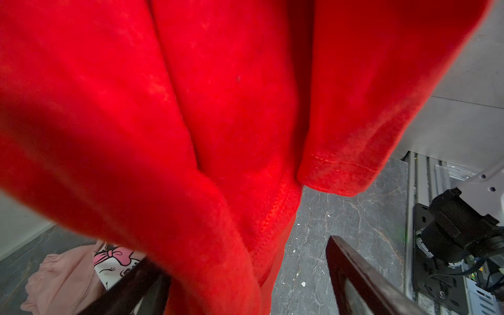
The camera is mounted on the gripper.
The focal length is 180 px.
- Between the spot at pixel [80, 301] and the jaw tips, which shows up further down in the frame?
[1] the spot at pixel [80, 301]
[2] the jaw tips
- [1] the spot at pixel [80, 301]
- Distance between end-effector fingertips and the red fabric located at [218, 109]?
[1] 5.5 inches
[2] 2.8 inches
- [2] 2.8 inches
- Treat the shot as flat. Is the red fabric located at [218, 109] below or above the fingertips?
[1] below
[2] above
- [2] above
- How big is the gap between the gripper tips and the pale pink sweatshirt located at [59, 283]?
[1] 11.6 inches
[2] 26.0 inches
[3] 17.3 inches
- [3] 17.3 inches
